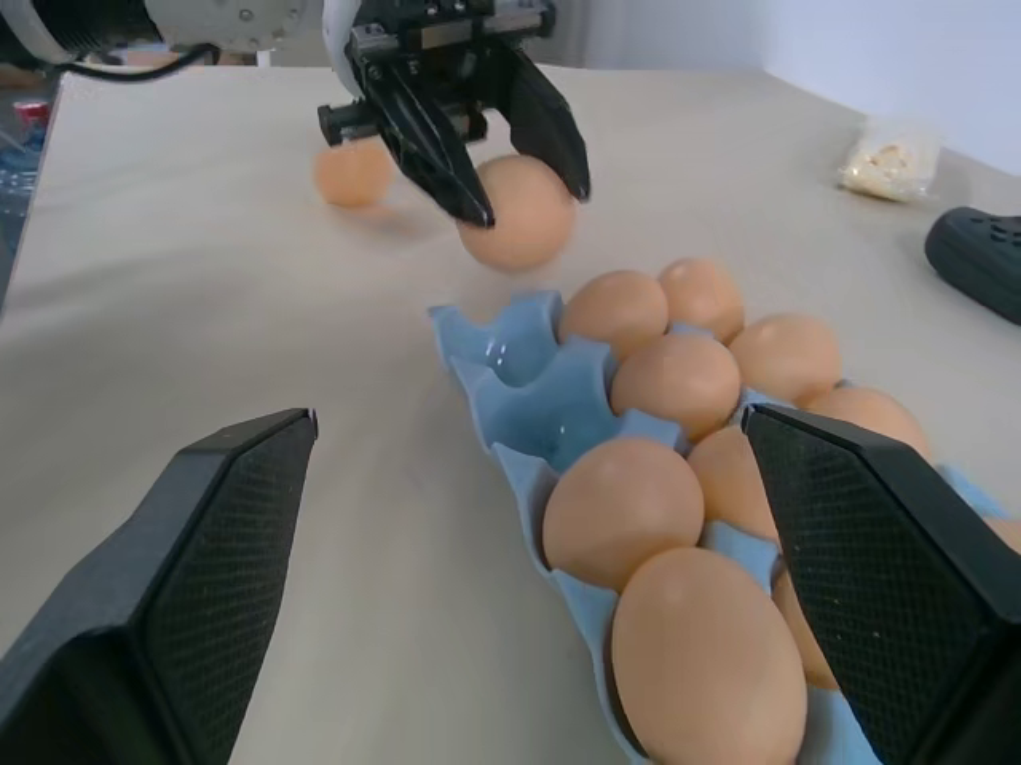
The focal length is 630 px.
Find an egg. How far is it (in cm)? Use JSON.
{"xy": [707, 662], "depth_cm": 13.4}
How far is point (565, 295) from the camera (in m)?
0.335
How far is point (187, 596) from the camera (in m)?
0.061
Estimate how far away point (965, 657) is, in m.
0.058
